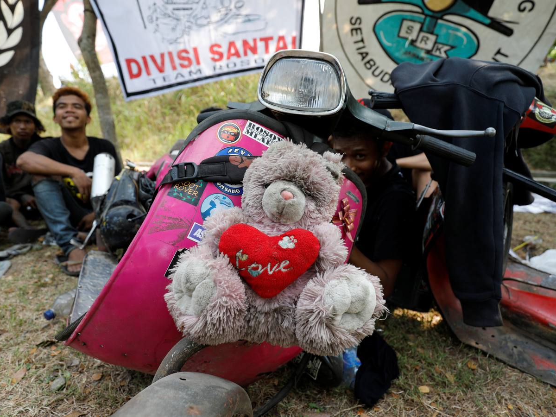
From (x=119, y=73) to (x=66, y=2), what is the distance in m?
3.61

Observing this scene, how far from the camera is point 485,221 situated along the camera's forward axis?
5.42ft

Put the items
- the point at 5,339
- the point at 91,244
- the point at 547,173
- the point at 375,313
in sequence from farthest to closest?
the point at 547,173 → the point at 91,244 → the point at 5,339 → the point at 375,313

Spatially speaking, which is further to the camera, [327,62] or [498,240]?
[498,240]

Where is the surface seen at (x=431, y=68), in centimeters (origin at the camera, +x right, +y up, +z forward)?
(73, 66, 179)

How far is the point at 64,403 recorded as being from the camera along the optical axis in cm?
173

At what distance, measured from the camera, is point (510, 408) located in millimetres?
1844

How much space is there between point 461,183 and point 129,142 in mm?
7131

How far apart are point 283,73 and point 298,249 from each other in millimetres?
632

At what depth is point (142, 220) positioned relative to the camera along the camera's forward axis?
1888 mm

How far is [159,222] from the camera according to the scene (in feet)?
4.07

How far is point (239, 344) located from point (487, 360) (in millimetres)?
1659

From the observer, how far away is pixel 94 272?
2010 millimetres

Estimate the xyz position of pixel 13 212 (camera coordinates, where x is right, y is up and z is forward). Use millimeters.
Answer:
(-2723, -45, 3850)

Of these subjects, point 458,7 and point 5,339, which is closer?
point 5,339

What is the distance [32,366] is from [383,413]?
1790mm

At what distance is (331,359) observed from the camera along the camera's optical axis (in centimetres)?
176

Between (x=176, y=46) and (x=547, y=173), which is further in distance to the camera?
(x=547, y=173)

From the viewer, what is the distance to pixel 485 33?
3.59 m

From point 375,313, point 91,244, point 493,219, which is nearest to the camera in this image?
point 375,313

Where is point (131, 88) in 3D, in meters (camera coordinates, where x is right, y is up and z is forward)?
(-1.49, 1.22, 3.81)

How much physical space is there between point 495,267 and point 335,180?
1042 mm

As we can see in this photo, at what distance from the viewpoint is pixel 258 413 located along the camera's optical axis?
4.68ft
